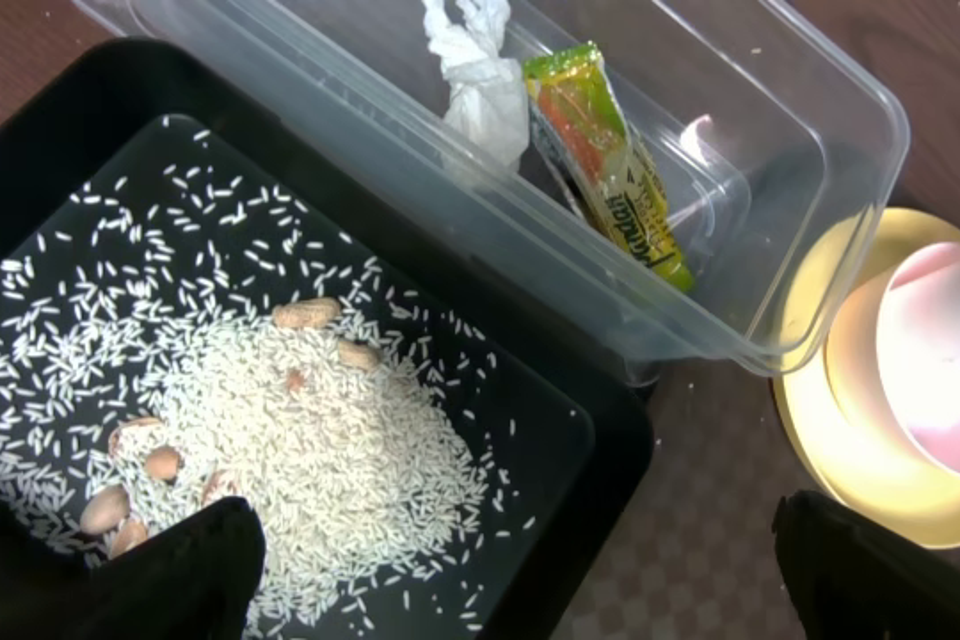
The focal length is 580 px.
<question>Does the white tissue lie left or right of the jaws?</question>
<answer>left</answer>
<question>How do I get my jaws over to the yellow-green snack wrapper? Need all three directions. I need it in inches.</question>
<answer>right by 1.8 in / up by 0.8 in / forward by 8.4 in</answer>
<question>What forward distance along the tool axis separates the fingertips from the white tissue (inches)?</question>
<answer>roughly 7.7 in</answer>
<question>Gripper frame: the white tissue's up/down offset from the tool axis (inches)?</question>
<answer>up by 1.7 in</answer>
